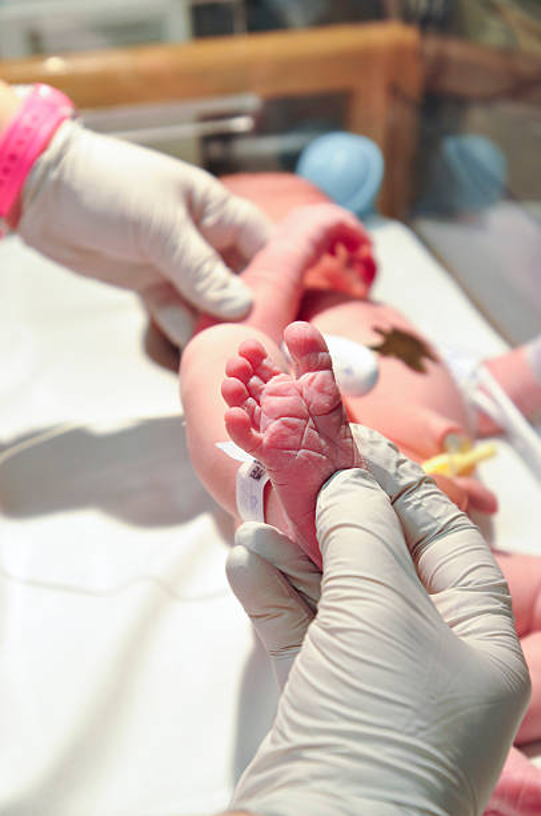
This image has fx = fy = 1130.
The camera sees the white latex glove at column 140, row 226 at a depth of 0.591 meters.
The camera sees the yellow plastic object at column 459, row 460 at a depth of 0.562 meters.
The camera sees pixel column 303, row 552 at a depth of 0.450 meters.
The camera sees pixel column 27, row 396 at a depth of 0.682 meters.
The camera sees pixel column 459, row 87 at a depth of 0.827 meters.
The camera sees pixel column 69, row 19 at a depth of 0.846 meters.
